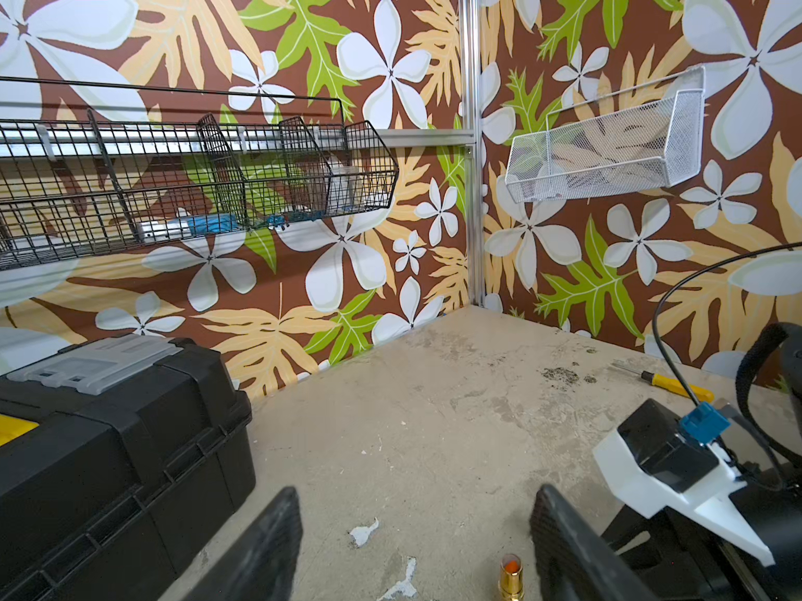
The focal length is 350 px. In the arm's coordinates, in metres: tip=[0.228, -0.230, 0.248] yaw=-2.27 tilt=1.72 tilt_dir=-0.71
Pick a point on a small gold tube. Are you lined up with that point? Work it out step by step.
Small gold tube: at (509, 584)
Spot straight below the gripper: below the picture
Gap right in the picture: about 0.052 m
Gap up in the picture: about 0.112 m
Picture right, in the arm's axes = (cos(yaw), sin(yaw)) = (cos(-2.27), sin(-2.27)) = (-0.644, -0.765)
Picture up, in the arm's axes = (-sin(yaw), cos(yaw)) = (0.765, -0.644)
Move = gap right * picture right + gap up * picture up = 0.052 * (-0.644, -0.765) + 0.112 * (0.765, -0.644) = (0.052, -0.112) m
Target = tip + move = (0.228, -0.230) + (0.052, -0.112) = (0.280, -0.342) m
Distance to move = sqrt(0.052^2 + (-0.112)^2) = 0.123 m
Lined up (within 0.02 m)? 0.123 >= 0.02, so no
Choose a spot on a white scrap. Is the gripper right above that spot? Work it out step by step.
White scrap: at (402, 589)
Spot straight below the gripper: below the picture
Gap right in the picture: about -0.034 m
Gap up in the picture: about 0.144 m
Picture right, in the arm's axes = (cos(yaw), sin(yaw)) = (cos(-2.27), sin(-2.27)) = (-0.644, -0.765)
Picture up, in the arm's axes = (-sin(yaw), cos(yaw)) = (0.765, -0.644)
Move = gap right * picture right + gap up * picture up = -0.034 * (-0.644, -0.765) + 0.144 * (0.765, -0.644) = (0.132, -0.067) m
Target = tip + move = (0.228, -0.230) + (0.132, -0.067) = (0.360, -0.297) m
Distance to move = sqrt(0.132^2 + (-0.067)^2) = 0.148 m
Lined up (within 0.02 m)? 0.148 >= 0.02, so no
